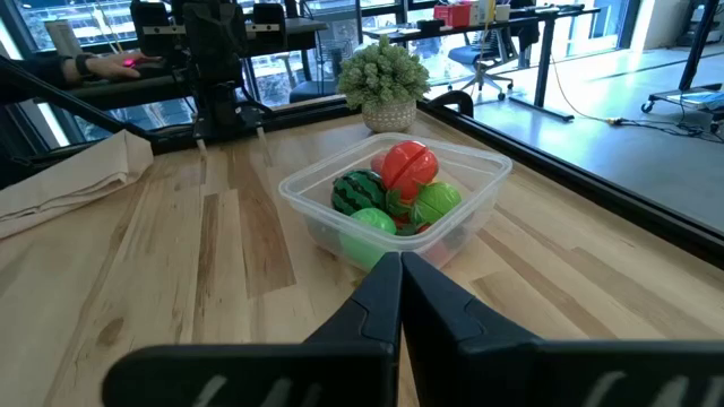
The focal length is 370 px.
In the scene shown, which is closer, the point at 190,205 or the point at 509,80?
the point at 190,205

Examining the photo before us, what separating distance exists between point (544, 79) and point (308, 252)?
140.66 inches

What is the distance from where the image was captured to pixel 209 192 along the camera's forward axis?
508 millimetres

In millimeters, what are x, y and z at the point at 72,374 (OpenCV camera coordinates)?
(-213, 124, 265)

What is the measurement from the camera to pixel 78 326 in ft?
1.009

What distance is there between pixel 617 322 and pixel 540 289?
0.181ft

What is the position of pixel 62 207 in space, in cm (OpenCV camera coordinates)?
(-41.0, 0.3, 49.3)

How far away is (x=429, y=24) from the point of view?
7.890 ft

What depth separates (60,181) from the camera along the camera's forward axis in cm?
50.5

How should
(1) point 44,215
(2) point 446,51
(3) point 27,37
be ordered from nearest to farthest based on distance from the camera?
(1) point 44,215 < (3) point 27,37 < (2) point 446,51

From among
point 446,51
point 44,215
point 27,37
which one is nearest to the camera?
point 44,215

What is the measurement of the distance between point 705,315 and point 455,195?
201 mm

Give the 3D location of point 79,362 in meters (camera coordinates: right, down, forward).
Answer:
(-0.216, 0.119, 0.275)

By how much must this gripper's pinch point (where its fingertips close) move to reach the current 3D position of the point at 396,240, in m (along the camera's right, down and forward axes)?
(0.012, 0.006, 0.149)

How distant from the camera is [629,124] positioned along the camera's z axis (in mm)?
2974

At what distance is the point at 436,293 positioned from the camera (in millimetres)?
77

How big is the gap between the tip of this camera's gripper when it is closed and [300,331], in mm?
198

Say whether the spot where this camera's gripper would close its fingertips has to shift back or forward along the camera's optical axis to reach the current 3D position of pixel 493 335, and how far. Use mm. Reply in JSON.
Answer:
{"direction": "back", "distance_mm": 49}

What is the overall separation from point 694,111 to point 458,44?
2040 mm

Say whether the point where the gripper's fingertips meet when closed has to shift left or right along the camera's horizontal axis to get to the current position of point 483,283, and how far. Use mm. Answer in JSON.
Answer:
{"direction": "right", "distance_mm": 91}

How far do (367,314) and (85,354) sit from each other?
1.044 ft

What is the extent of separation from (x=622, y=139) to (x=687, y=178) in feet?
2.167

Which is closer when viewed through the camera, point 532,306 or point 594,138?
point 532,306

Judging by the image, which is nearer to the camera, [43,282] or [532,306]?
[532,306]

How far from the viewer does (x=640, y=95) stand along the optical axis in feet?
11.492

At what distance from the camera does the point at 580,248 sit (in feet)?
1.107

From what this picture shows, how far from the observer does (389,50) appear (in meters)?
0.588
